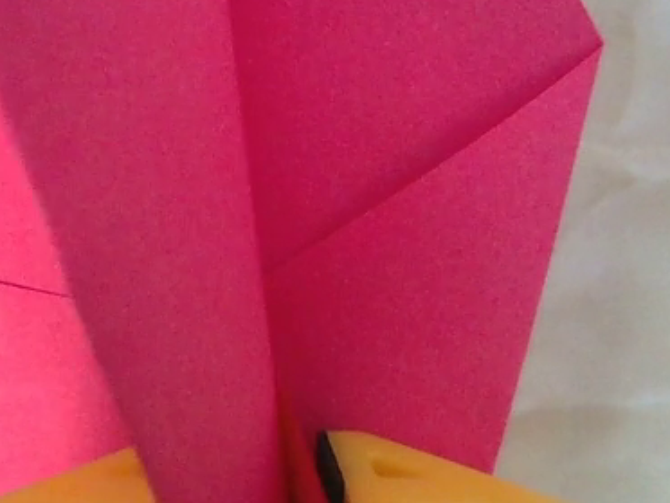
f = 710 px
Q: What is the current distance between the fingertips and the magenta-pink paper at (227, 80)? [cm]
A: 5.0
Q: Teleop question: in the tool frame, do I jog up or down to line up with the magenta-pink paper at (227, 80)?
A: up
